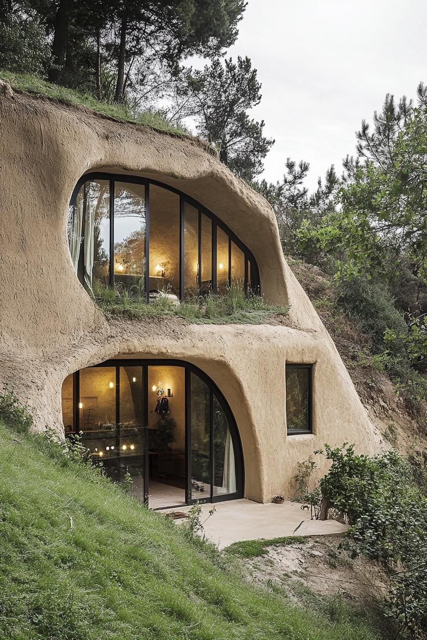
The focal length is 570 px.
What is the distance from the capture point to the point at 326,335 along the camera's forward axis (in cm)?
1356

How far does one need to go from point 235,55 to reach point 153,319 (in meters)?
15.9

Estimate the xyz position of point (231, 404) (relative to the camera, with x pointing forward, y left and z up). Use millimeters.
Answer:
(11859, -384, -1760)

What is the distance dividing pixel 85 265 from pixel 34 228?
1723 mm

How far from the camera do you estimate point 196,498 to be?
37.4 feet

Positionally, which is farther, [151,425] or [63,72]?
[63,72]

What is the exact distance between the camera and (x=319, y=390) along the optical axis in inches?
509

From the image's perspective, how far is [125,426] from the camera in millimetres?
10672

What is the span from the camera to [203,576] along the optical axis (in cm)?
565

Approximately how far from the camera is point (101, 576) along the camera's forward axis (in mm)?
4562

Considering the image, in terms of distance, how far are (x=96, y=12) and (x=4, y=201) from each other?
11223 millimetres

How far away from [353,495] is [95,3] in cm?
1572

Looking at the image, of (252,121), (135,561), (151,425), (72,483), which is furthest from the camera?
(252,121)

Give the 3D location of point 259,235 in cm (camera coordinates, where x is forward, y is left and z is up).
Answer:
(1302, -106, 194)

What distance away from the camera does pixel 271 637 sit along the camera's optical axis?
5.17m

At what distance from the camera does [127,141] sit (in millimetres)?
10242

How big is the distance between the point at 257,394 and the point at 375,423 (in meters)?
6.38

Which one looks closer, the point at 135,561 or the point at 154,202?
the point at 135,561

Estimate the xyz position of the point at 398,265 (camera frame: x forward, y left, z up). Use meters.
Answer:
(7.10, -2.31, 0.69)

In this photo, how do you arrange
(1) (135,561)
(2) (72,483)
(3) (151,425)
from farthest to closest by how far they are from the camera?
(3) (151,425) > (2) (72,483) > (1) (135,561)

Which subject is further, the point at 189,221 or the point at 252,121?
the point at 252,121

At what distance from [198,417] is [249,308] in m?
2.66

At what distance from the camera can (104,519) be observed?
560 cm
